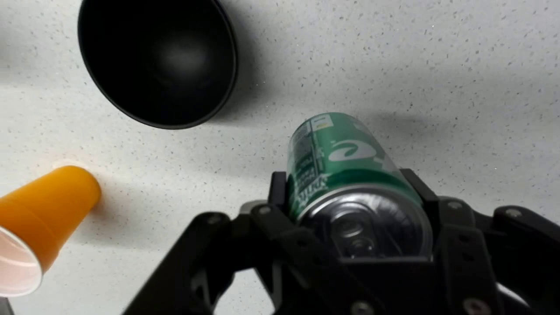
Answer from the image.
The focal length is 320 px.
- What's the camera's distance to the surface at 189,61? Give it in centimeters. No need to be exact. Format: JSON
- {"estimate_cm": 29}
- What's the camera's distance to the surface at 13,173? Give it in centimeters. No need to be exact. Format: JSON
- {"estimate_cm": 38}
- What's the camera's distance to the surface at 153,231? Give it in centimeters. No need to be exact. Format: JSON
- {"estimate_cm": 40}
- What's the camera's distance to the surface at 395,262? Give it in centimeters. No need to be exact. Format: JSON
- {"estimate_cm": 9}
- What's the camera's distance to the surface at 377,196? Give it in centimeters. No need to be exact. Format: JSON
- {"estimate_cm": 12}
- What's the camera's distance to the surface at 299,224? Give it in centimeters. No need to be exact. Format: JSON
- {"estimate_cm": 13}
